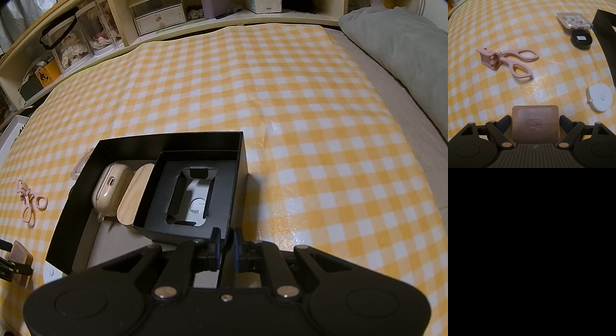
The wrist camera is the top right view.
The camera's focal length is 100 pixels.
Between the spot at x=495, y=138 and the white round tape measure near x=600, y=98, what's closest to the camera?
The spot at x=495, y=138

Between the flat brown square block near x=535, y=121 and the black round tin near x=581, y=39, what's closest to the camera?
The flat brown square block

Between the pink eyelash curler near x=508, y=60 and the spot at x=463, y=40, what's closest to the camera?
The pink eyelash curler near x=508, y=60

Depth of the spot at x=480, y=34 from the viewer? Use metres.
0.208 m

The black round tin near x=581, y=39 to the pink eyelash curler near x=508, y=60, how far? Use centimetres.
15.2 cm

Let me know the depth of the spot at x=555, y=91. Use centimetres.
16.5 cm

